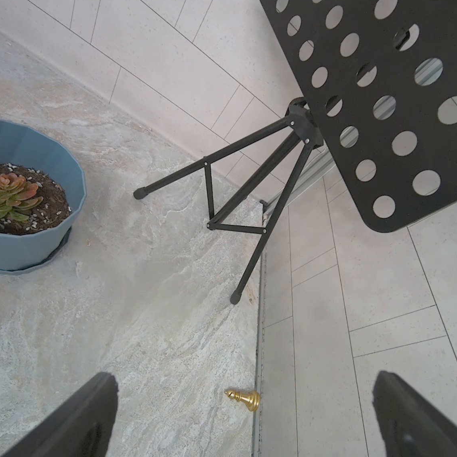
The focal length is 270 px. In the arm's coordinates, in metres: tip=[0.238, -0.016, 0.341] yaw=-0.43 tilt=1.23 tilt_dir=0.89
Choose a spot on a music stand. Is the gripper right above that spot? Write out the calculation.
Music stand: pixel (403, 26)
Spot straight below the gripper: (74, 439)
Error right in the image ≈ 0.117 m
Error up in the image ≈ 0.297 m
Image right, in the arm's axes = (cos(yaw), sin(yaw)) = (cos(-0.43), sin(-0.43)) = (0.909, -0.417)
Image up, in the arm's axes = (-sin(yaw), cos(yaw)) = (0.417, 0.909)
Move = error right · image right + error up · image up = 0.117 · (0.909, -0.417) + 0.297 · (0.417, 0.909) = (0.230, 0.221) m
New position = tip + move = (0.238, -0.016) + (0.230, 0.221) = (0.468, 0.205) m
Length of the move = √(0.230² + 0.221²) = 0.319 m
Lined up (within 0.02 m)? 0.319 ≥ 0.02, so no
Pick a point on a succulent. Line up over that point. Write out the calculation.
Succulent: pixel (7, 193)
Spot straight below the gripper: (74, 439)
Error right in the image ≈ -0.159 m
Error up in the image ≈ 0.200 m
Image right, in the arm's axes = (cos(yaw), sin(yaw)) = (cos(-0.43), sin(-0.43)) = (0.909, -0.417)
Image up, in the arm's axes = (-sin(yaw), cos(yaw)) = (0.417, 0.909)
Move = error right · image right + error up · image up = -0.159 · (0.909, -0.417) + 0.200 · (0.417, 0.909) = (-0.061, 0.248) m
New position = tip + move = (0.238, -0.016) + (-0.061, 0.248) = (0.177, 0.232) m
Length of the move = √((-0.061)² + 0.248²) = 0.255 m
Lined up before moving (within 0.02 m)? 0.255 ≥ 0.02, so no
